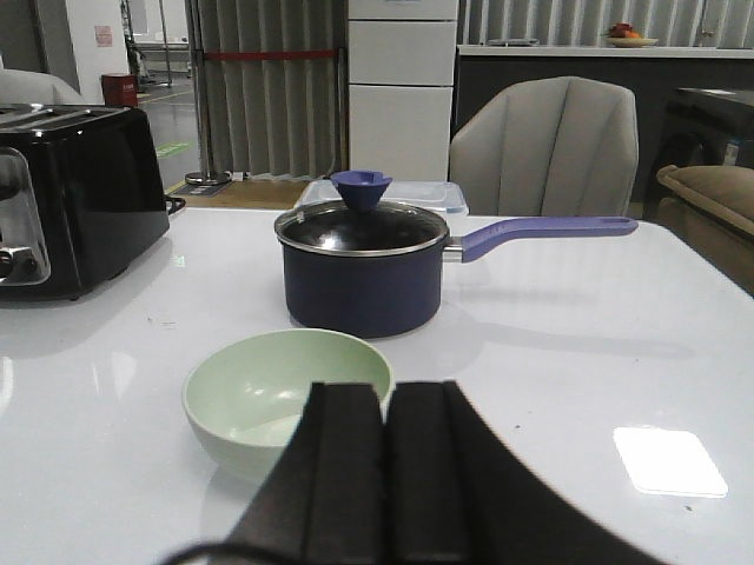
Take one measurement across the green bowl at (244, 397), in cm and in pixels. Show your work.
Physical span ≈ 13.7 cm
Edge pixels: (198, 437), (367, 343)
Span in the image = √((367 - 198)² + (437 - 343)²) = 193 px
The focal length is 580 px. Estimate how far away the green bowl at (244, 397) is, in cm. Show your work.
Distance from the camera = focal length · physical span / span in the image = 580 · 13.7 / 193 = 41.2 cm
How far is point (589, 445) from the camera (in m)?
0.410
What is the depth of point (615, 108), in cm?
143.3
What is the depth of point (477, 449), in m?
0.092
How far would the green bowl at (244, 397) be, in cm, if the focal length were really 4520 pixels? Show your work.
Distance from the camera = focal length · physical span / span in the image = 4520 · 13.7 / 193 = 320.8 cm
